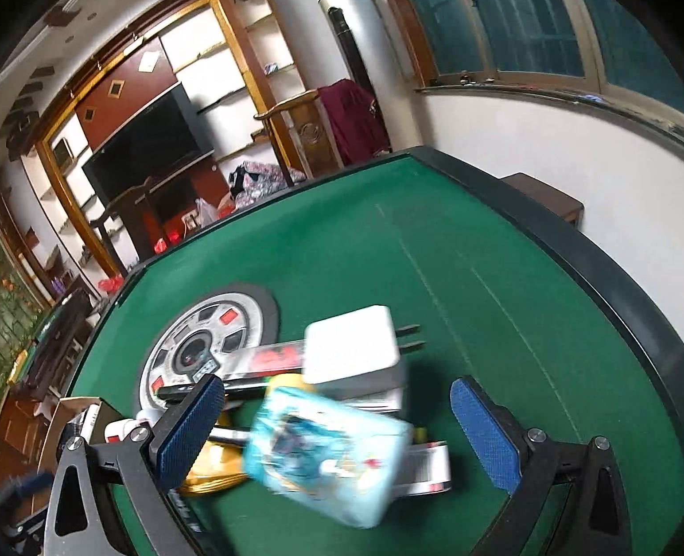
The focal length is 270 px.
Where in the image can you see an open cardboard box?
(71, 411)

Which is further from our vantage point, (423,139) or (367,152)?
(423,139)

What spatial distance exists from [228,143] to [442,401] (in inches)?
90.21

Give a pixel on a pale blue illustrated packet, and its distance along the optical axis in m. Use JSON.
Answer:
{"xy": [328, 452], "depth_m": 0.106}

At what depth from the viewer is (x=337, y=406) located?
121mm

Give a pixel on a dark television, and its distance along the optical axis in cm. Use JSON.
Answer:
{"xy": [151, 146], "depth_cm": 159.2}

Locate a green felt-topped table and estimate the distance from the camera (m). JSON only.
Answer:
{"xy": [342, 256], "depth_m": 0.326}

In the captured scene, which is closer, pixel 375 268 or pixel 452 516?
pixel 452 516

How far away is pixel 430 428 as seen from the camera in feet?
0.475

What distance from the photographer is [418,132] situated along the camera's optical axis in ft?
5.571

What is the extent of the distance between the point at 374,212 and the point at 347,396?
0.986 ft

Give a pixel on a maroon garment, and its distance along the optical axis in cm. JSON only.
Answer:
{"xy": [351, 120], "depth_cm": 98.9}

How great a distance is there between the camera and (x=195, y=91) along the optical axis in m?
1.530

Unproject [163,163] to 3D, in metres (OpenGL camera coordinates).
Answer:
(-1.424, 0.952, -1.709)

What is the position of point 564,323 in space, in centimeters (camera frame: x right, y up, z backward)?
(17.6, -3.2, -15.9)

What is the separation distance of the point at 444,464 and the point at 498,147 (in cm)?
145.0

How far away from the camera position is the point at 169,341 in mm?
307

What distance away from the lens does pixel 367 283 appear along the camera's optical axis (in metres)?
0.273

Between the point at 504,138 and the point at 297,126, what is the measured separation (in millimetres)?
980

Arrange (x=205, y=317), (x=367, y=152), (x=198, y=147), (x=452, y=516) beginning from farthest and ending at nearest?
(x=198, y=147) > (x=367, y=152) > (x=205, y=317) > (x=452, y=516)

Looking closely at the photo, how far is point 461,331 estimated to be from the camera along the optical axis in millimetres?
194

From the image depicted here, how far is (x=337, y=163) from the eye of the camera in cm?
117.8
